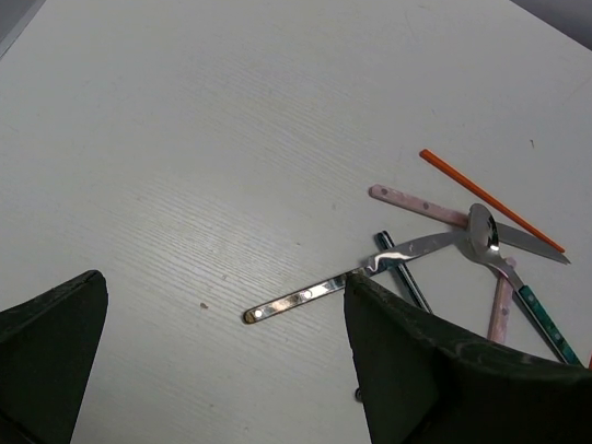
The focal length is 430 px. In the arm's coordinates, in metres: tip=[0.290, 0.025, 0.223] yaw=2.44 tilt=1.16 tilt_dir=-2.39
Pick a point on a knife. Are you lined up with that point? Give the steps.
Knife: pixel (424, 245)
Where the gripper would land if it went straight down: (168, 317)
Error right in the picture: about 0.239 m
Error up in the picture: about 0.071 m
Picture right, in the arm's axes = (cos(yaw), sin(yaw)) = (cos(2.44), sin(2.44)) = (-0.764, 0.645)
Picture up, in the arm's axes = (-sin(yaw), cos(yaw)) = (-0.645, -0.764)
Move = error right * picture right + error up * picture up = 0.239 * (-0.764, 0.645) + 0.071 * (-0.645, -0.764) = (-0.228, 0.100) m
Goal = tip + move = (0.290, 0.025) + (-0.228, 0.100) = (0.062, 0.125) m
Distance to move = sqrt((-0.228)^2 + 0.100^2) = 0.249 m
Lined up (within 0.02 m)? 0.249 >= 0.02, so no
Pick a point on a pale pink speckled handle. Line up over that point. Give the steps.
Pale pink speckled handle: pixel (503, 291)
Where the gripper would land if it went straight down: (168, 317)
Error right in the picture: about 0.324 m
Error up in the picture: about 0.029 m
Picture right, in the arm's axes = (cos(yaw), sin(yaw)) = (cos(2.44), sin(2.44)) = (-0.764, 0.645)
Picture up, in the arm's axes = (-sin(yaw), cos(yaw)) = (-0.645, -0.764)
Move = error right * picture right + error up * picture up = 0.324 * (-0.764, 0.645) + 0.029 * (-0.645, -0.764) = (-0.266, 0.187) m
Goal = tip + move = (0.290, 0.025) + (-0.266, 0.187) = (0.024, 0.212) m
Distance to move = sqrt((-0.266)^2 + 0.187^2) = 0.325 m
Lined up before moving (within 0.02 m)? 0.325 >= 0.02, so no
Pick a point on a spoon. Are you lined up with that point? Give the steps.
Spoon: pixel (482, 228)
Where the gripper would land if it went straight down: (168, 317)
Error right in the picture: about 0.290 m
Error up in the picture: about 0.086 m
Picture right, in the arm's axes = (cos(yaw), sin(yaw)) = (cos(2.44), sin(2.44)) = (-0.764, 0.645)
Picture up, in the arm's axes = (-sin(yaw), cos(yaw)) = (-0.645, -0.764)
Move = error right * picture right + error up * picture up = 0.290 * (-0.764, 0.645) + 0.086 * (-0.645, -0.764) = (-0.277, 0.121) m
Goal = tip + move = (0.290, 0.025) + (-0.277, 0.121) = (0.013, 0.146) m
Distance to move = sqrt((-0.277)^2 + 0.121^2) = 0.302 m
Lined up (within 0.02 m)? 0.302 >= 0.02, so no
